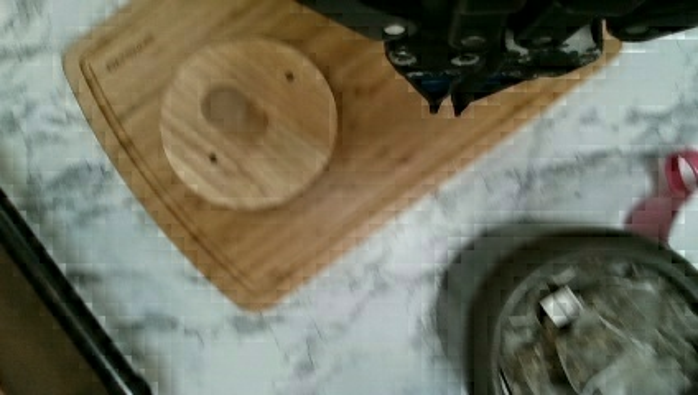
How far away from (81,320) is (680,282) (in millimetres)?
400

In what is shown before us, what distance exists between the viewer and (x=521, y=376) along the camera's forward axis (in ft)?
0.986

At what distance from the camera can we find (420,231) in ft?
1.459

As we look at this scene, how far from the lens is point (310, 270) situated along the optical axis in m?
0.428

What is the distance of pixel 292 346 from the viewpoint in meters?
0.446

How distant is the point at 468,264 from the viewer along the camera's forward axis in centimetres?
39.9

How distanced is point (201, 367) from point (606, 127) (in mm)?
411

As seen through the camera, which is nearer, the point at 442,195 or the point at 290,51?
the point at 290,51

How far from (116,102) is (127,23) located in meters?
0.070

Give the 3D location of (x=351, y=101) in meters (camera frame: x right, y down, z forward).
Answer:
(-0.004, -0.077, 0.431)

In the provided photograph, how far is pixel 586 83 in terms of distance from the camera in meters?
0.443

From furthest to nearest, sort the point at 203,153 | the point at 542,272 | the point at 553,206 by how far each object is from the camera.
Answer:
1. the point at 553,206
2. the point at 203,153
3. the point at 542,272

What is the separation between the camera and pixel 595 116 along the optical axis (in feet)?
1.452

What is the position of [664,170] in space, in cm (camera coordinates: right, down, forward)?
(24.7, -1.8, 41.0)

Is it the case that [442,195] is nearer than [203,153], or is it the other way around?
[203,153]

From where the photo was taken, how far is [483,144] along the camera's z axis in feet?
1.421

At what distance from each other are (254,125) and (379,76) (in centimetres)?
11.9

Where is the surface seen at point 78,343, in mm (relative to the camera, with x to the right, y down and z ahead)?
(-202, 110, 370)

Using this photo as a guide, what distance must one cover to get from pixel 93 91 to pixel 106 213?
10.7 centimetres

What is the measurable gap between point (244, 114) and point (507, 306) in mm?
213

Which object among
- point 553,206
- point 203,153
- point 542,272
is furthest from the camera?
point 553,206

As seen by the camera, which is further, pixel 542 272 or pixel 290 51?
pixel 290 51

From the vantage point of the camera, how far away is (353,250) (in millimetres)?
446
